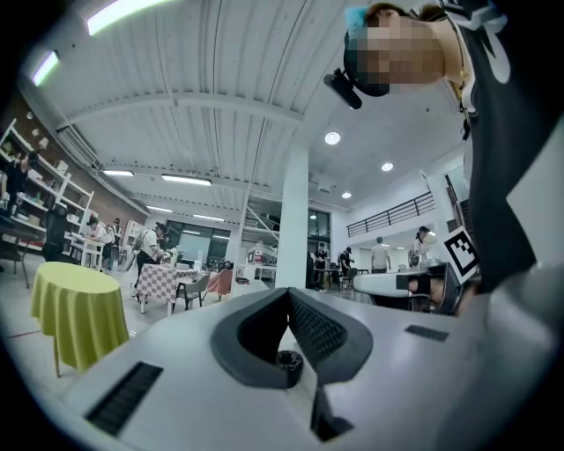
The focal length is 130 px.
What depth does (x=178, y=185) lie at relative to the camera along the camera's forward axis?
3186 mm

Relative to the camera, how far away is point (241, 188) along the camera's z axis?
2960 mm

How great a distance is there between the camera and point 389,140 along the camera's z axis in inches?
136.90

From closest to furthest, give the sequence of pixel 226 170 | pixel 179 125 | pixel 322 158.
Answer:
pixel 179 125 < pixel 226 170 < pixel 322 158

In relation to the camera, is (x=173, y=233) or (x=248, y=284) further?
(x=173, y=233)

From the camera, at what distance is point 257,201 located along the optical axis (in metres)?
1.772

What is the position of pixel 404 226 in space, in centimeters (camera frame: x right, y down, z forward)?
(547.1, 8.0, 481.5)

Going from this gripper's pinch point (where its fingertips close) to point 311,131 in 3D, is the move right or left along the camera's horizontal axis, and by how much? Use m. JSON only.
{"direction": "right", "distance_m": 0.360}

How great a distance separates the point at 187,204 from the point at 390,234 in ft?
28.902

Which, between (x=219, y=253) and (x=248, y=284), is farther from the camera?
(x=219, y=253)

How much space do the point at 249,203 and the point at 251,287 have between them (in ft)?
4.475

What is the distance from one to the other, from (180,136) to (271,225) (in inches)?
89.18

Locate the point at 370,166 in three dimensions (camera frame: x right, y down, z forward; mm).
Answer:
(3718, -2503, 4875)

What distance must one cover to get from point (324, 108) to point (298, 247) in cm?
162.5

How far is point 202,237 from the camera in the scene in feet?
16.637

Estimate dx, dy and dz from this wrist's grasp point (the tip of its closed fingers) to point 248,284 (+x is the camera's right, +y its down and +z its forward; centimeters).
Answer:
(-66.5, 103.3, 217.5)

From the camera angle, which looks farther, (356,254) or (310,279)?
(356,254)

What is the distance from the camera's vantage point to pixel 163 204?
12.910 ft

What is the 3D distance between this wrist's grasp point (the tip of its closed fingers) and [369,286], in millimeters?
114

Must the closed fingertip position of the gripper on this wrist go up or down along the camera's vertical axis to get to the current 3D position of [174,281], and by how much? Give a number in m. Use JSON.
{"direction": "down", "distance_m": 0.714}

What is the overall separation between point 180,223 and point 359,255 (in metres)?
9.387

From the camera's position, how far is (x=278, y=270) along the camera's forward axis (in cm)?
133.2

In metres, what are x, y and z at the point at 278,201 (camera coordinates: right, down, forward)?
(-0.065, -0.312, 1.720)

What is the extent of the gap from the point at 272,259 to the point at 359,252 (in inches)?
289.51

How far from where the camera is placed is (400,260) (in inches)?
246.51

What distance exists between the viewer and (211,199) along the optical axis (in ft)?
13.030

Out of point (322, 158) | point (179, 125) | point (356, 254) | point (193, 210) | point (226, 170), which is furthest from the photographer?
point (356, 254)
